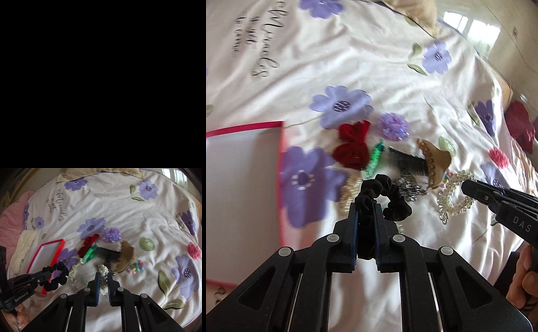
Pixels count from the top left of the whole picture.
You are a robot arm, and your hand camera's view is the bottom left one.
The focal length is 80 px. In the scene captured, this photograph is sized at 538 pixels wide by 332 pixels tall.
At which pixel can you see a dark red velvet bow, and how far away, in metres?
[88, 246], 0.309 metres

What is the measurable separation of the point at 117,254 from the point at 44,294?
0.31 m

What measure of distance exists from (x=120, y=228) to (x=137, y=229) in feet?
0.27

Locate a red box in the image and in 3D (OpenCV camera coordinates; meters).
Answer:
(57, 250), at (-0.211, -0.021, 0.319)

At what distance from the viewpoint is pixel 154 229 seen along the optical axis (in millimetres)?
306

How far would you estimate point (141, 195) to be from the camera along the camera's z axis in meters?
0.37

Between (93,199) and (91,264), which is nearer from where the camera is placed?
(91,264)

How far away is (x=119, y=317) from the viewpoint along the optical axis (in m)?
0.13

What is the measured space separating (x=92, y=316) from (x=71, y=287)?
124 mm

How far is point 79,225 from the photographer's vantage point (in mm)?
426

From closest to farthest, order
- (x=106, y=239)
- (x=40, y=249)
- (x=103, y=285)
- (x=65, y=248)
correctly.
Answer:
(x=103, y=285)
(x=106, y=239)
(x=65, y=248)
(x=40, y=249)

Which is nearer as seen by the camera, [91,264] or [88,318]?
[88,318]

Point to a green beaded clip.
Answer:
[89,253]

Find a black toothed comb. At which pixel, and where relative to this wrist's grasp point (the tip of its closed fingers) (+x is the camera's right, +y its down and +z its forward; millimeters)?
(108, 255), offset (20, -34, 145)

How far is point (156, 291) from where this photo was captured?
0.15 meters

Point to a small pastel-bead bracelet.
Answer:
[136, 267]

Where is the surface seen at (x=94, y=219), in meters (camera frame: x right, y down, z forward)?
(-0.046, -0.203, 0.421)

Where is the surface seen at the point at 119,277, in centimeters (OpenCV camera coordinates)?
(5.0, 6.7, 21.7)

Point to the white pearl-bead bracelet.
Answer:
(103, 270)

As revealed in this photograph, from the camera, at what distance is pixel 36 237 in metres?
0.48

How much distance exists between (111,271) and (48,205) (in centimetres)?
63.9

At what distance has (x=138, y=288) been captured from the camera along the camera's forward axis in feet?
0.56

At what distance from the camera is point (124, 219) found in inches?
14.59
